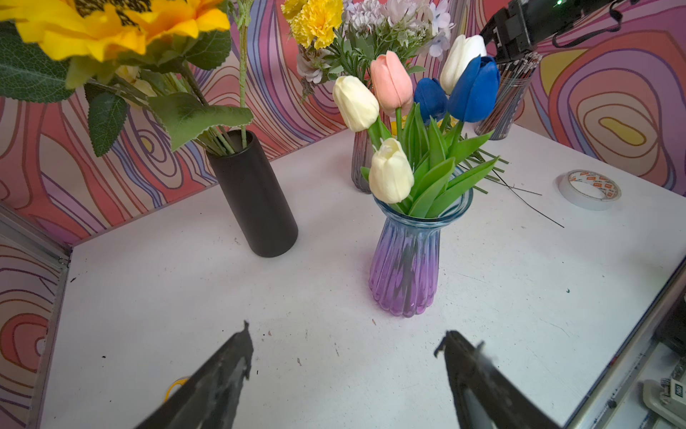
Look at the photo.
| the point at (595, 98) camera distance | 22.6 in |
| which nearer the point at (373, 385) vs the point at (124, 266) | the point at (373, 385) |
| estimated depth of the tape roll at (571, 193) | 19.1 in |
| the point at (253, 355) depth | 13.9 in |
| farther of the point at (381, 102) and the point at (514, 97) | the point at (514, 97) |
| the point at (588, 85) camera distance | 22.7 in |
